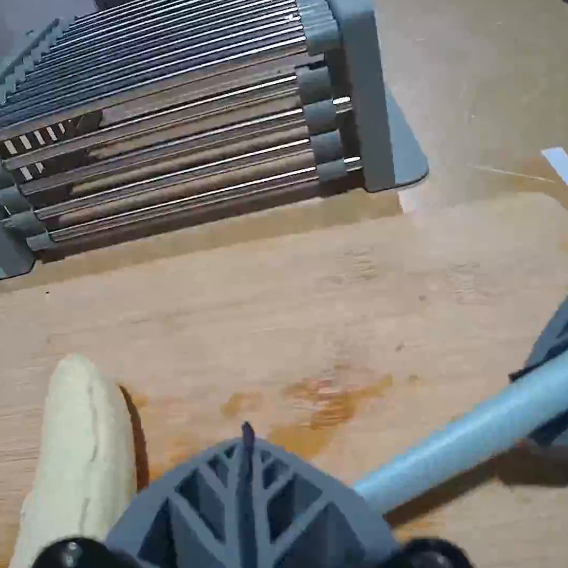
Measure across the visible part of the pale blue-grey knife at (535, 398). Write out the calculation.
Real size ≈ 1.1 cm
Endpoints: (522, 377), (550, 420)
Size in pixels = sqrt((550 - 522)^2 + (420 - 377)^2) = 51 px
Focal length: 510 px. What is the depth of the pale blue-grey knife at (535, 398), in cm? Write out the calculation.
Depth = focal length * real size / size in pixels = 510 * 1.1 / 51 = 11.0 cm
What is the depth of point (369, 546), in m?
0.074
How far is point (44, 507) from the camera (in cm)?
13.0
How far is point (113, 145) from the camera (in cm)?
26.4
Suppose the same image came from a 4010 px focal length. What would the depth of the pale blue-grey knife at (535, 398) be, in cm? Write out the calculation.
Depth = focal length * real size / size in pixels = 4010 * 1.1 / 51 = 86.5 cm
